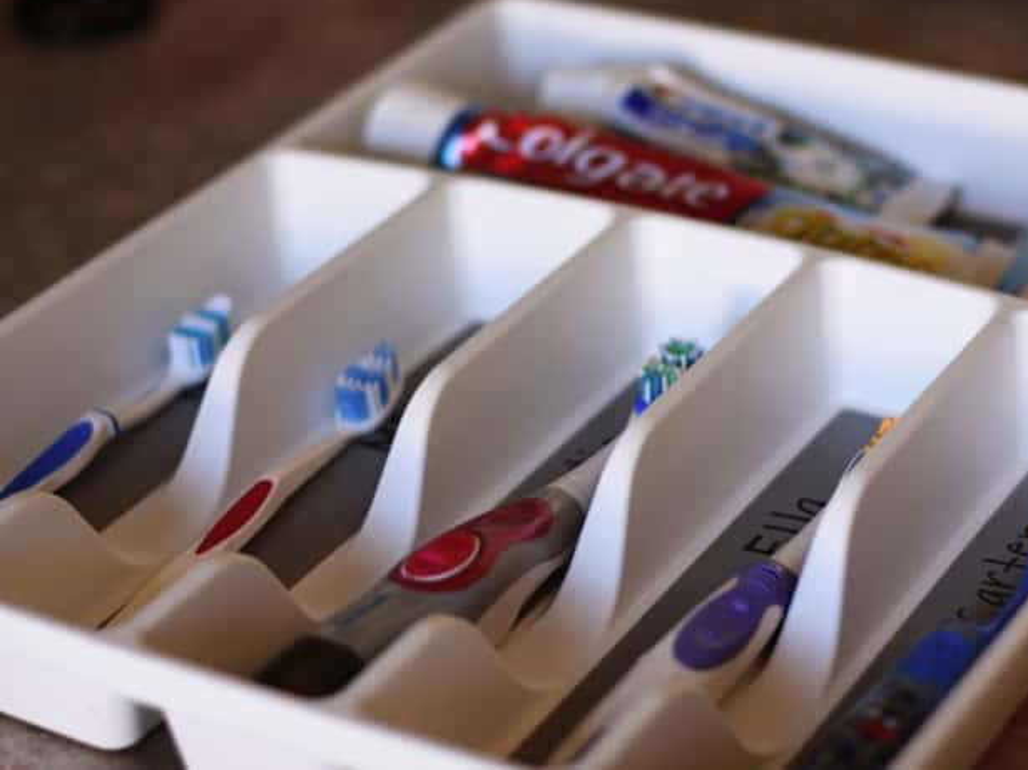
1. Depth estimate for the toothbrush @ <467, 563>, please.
roughly 84.2 centimetres
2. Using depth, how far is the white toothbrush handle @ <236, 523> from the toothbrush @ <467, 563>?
roughly 8.4 centimetres
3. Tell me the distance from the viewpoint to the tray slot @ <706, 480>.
roughly 89.6 centimetres
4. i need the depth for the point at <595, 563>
roughly 85.8 centimetres
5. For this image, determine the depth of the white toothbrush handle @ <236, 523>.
roughly 89.1 centimetres
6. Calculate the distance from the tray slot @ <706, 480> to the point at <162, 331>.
roughly 19.4 centimetres
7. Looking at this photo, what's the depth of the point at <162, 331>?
roughly 98.3 centimetres
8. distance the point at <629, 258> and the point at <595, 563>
roughly 13.6 centimetres
